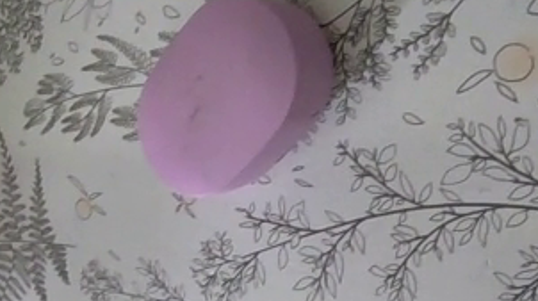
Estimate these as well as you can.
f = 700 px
- Jaw opening for the pale purple case at (236, 91)? [m] Format: JSON
- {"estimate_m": 0.042}
- What is the maximum extent of the pale purple case at (236, 91)? [m] Format: JSON
- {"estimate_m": 0.061}
- camera to the pale purple case at (236, 91) distance pls
[m] Format: JSON
- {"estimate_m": 0.174}
